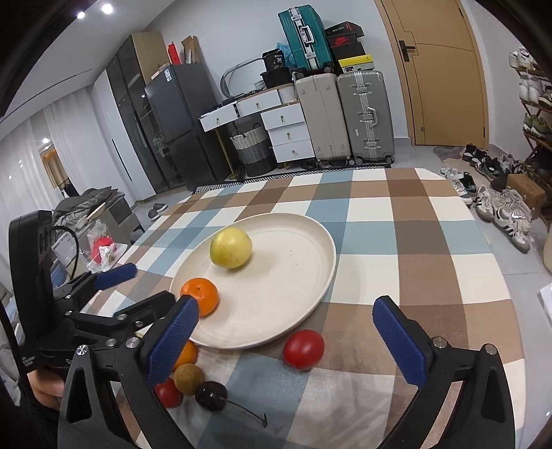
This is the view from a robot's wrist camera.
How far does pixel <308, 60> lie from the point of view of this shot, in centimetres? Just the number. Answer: 111.0
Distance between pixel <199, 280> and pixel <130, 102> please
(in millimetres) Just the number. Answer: 2895
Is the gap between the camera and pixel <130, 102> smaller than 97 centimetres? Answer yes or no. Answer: no
